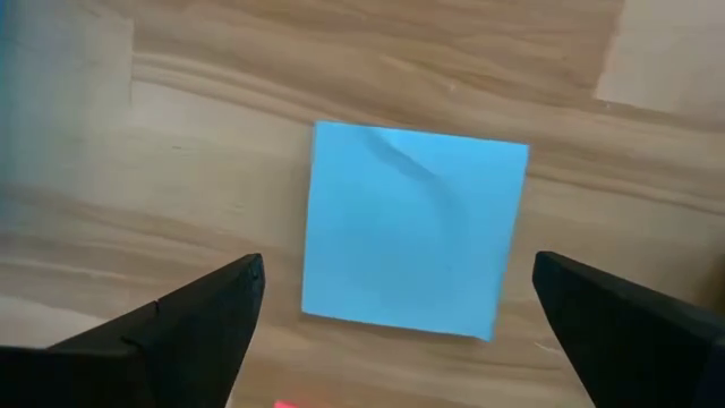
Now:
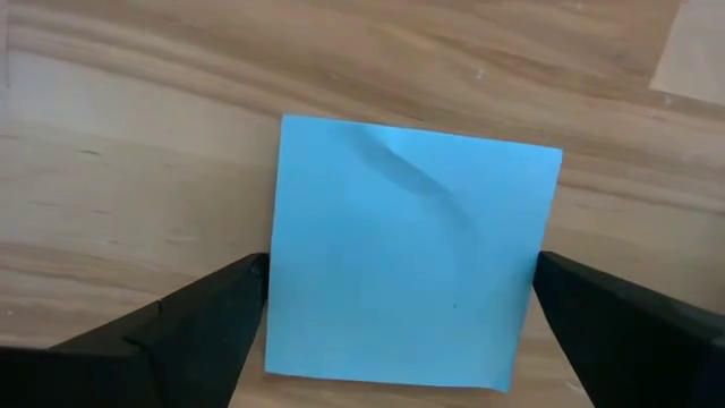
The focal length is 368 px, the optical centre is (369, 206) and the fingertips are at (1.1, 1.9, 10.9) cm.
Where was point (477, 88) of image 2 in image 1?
[452, 100]
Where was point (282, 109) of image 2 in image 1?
[313, 117]
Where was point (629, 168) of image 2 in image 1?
[581, 162]
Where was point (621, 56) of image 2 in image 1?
[567, 73]
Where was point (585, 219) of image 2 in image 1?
[549, 203]
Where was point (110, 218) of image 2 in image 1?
[191, 194]
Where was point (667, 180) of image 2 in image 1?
[616, 172]
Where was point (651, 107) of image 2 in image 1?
[596, 112]
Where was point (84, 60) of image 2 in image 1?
[178, 85]
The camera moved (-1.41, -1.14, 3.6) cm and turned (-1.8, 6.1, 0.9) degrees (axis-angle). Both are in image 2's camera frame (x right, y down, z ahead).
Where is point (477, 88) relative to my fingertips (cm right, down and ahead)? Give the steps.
Match in image 1: (452, 100)
Lens distortion: small
Corrected for the turn = (452, 100) rotated by (1.8, -6.1, -0.9) degrees = (410, 88)
Shift in x = 410 - 477 = -67 px
Pixels from centre = 410 - 369 = 41 px
Depth = (focal length * move right - pixels from centre * move ahead) / shift = (368 * (-1.41) - 41 * 3.6) / (-67) = (-518.88 - 147.6) / (-67) = -666.48 / (-67) = 9.9 cm
Right of the camera = (x - centre x) * depth / focal length = (477 - 369) * 9.9 / 368 = 2.9 cm
Down from the camera = (y - centre y) * depth / focal length = (88 - 206) * 9.9 / 368 = -3.2 cm
From the fingertips = (right, down, depth) - fingertips = (2.9, -3.2, 9.9) - (1.1, 1.9, 10.9) = (1.8, -5.1, -1.0) cm
Between the fingers? no
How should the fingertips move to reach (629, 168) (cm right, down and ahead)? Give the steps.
Match in image 1: (581, 162)
Lens distortion: small
Corrected for the turn = (581, 162) rotated by (1.8, -6.1, -0.9) degrees = (532, 150)
Shift in x = 532 - 629 = -97 px
Pixels from centre = 532 - 369 = 163 px
Depth = (focal length * move right - pixels from centre * move ahead) / shift = (368 * (-1.41) - 163 * 3.6) / (-97) = (-518.88 - 586.8) / (-97) = -1105.68 / (-97) = 11.4 cm
Right of the camera = (x - centre x) * depth / focal length = (629 - 369) * 11.4 / 368 = 8.1 cm
Down from the camera = (y - centre y) * depth / focal length = (168 - 206) * 11.4 / 368 = -1.2 cm
From the fingertips = (right, down, depth) - fingertips = (8.1, -1.2, 11.4) - (1.1, 1.9, 10.9) = (7.0, -3.1, 0.5) cm
Between the fingers? no
